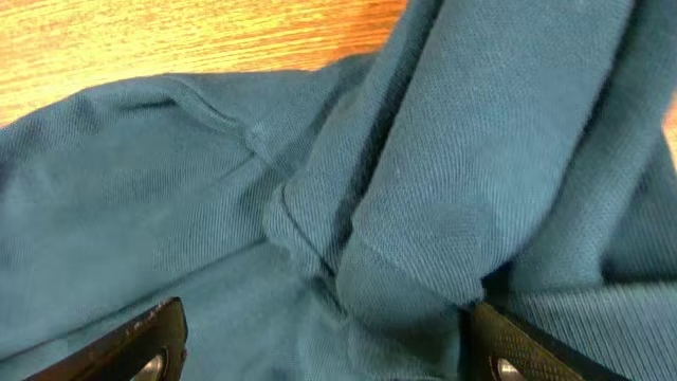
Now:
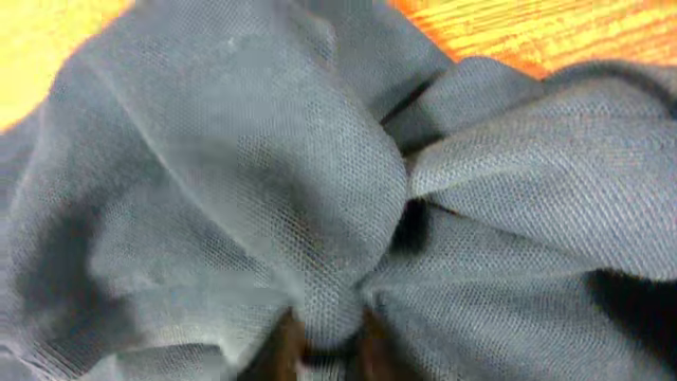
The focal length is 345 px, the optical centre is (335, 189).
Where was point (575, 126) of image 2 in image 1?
out of view
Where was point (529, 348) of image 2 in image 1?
out of view
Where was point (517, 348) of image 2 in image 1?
out of view
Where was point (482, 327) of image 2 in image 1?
out of view
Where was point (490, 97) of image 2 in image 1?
out of view
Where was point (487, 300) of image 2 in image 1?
out of view
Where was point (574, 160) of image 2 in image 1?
out of view
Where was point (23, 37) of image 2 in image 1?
out of view
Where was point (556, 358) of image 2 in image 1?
out of view
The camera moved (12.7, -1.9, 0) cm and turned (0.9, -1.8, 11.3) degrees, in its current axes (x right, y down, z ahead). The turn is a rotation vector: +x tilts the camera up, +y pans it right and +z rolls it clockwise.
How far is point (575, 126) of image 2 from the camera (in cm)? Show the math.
Same point in image 1: out of view, so can't triangulate
Depth by eye ≈ 8.9 cm
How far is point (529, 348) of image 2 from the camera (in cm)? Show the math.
Same point in image 1: out of view, so can't triangulate
Depth by eye ≈ 11.3 cm
